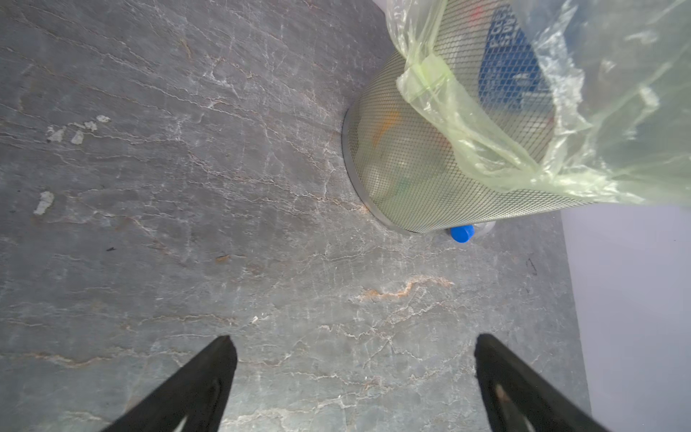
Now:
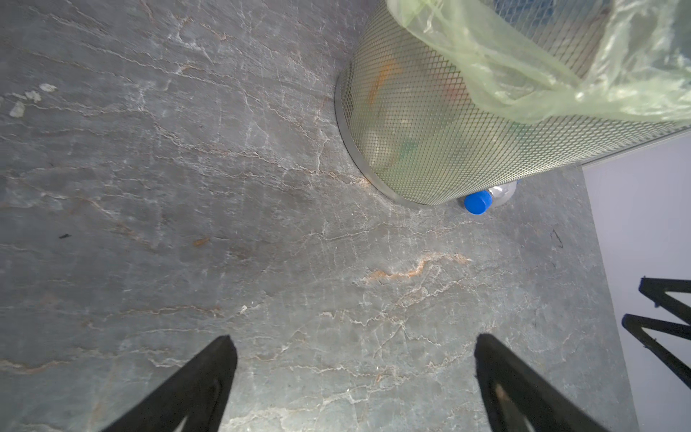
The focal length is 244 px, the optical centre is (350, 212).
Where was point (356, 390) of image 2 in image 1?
[346, 396]
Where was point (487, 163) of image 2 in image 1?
[469, 208]
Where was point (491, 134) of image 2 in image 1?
[475, 185]
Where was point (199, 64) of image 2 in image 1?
[228, 100]
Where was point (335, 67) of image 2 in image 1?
[344, 104]
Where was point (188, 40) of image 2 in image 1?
[220, 77]
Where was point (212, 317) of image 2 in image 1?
[228, 325]
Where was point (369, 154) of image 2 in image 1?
[370, 187]
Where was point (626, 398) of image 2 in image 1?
hidden
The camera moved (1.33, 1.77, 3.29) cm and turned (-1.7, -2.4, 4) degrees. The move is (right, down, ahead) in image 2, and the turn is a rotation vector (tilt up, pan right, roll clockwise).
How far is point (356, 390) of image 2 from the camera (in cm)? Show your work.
In image 1: (346, 396)
Lens distortion: small, but non-square pixels can throw off triangulation
Depth by eye ≈ 21.5 cm
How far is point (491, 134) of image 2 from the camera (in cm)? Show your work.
In image 1: (475, 185)
Lens distortion: small
Corrected for the turn = (475, 185) rotated by (1.7, 2.4, -4) degrees = (486, 168)
Parallax in y = 168 - 134 = 34 px
Pixels from centre = 168 - 212 = -44 px
Depth = (focal length · move down - pixels from centre · move ahead) / parallax = (244 · 1.77 - (-44) · 3.29) / 34 = (431.88 - (-144.76)) / 34 = 576.64 / 34 = 17.0 cm
